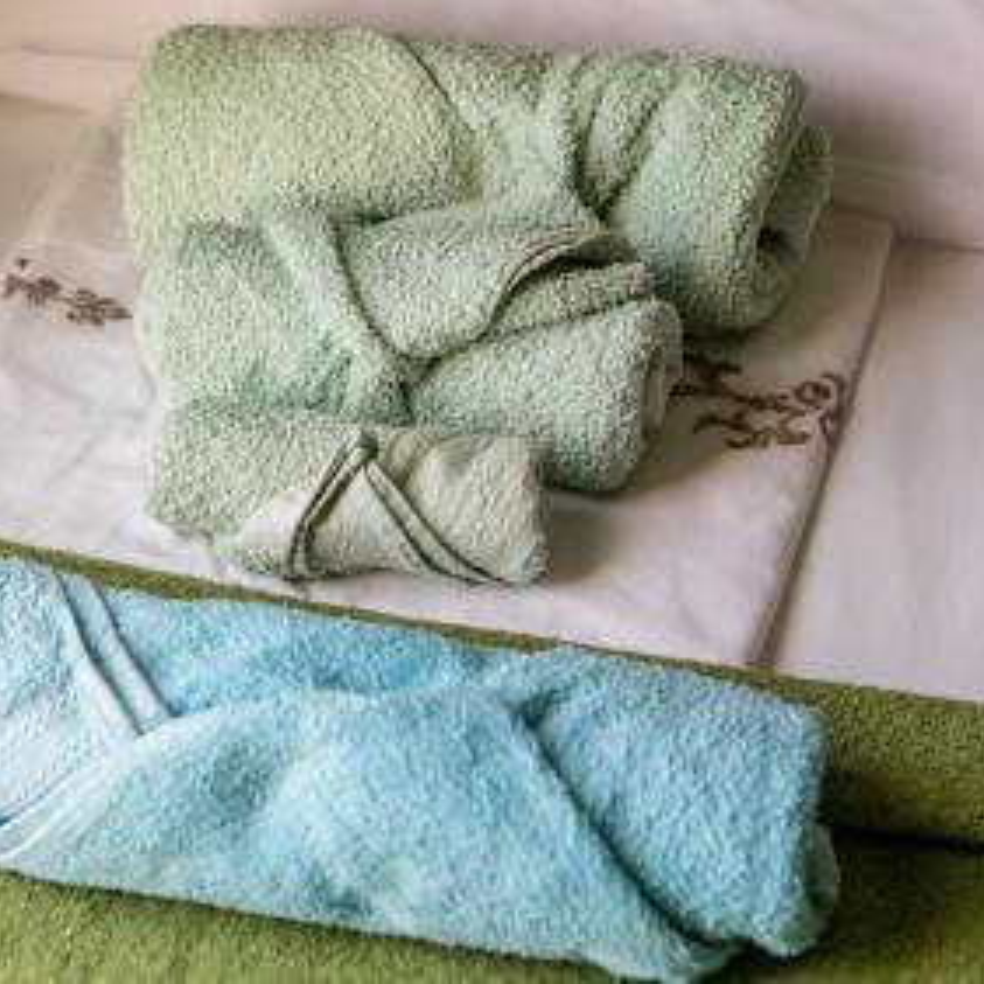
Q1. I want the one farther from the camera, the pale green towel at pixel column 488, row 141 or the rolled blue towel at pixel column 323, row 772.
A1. The pale green towel sits farther back.

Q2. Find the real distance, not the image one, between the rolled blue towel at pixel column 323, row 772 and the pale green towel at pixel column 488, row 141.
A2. I get 1.4 ft.

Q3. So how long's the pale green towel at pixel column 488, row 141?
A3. Roughly 1.1 ft at its longest.

